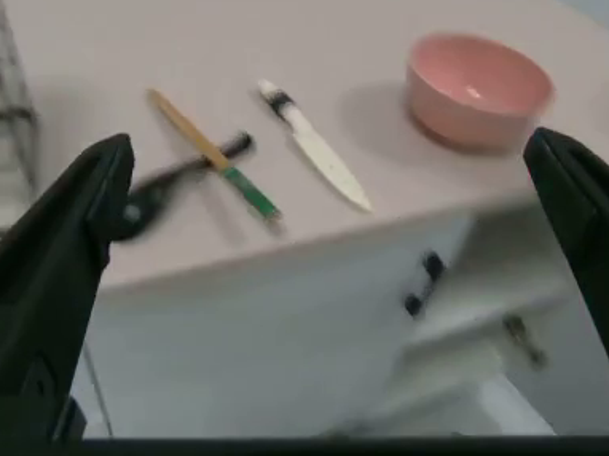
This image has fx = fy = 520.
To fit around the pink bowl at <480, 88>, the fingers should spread 13 cm.
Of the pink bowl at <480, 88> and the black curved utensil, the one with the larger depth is the pink bowl.
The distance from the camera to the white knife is 49 cm.
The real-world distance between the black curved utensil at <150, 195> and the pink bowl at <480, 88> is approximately 39 cm.
